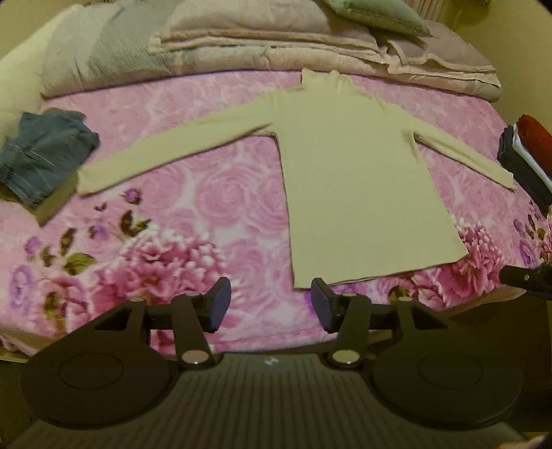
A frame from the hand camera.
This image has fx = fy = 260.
In this picture, how far from the camera is the pink floral bedspread seen at 193,193? Answer in a sentence. Answer: The distance between the lens and the pink floral bedspread seen at 193,193 is 0.485 m.
How far does the pink floral bedspread seen at 193,193 sit from the point at 412,231? Answer in a sentence. Answer: The vector from the point at 412,231 to the pink floral bedspread seen at 193,193 has a length of 0.441 m.
Given the point at 206,416 and the point at 272,329, return the one closer to the camera. Answer in a sentence. Answer: Looking at the point at 206,416 and the point at 272,329, the camera sits closer to the point at 206,416.
How far does the camera sit from the point at 120,363? Answer in a sentence. Answer: From where the picture was taken, the point at 120,363 is about 0.053 m away.
Is the point at 462,189 nearer to the camera than the point at 70,244, or the other way round? Answer in a sentence. Answer: Comparing the point at 70,244 and the point at 462,189, the smaller distance from the camera belongs to the point at 70,244.
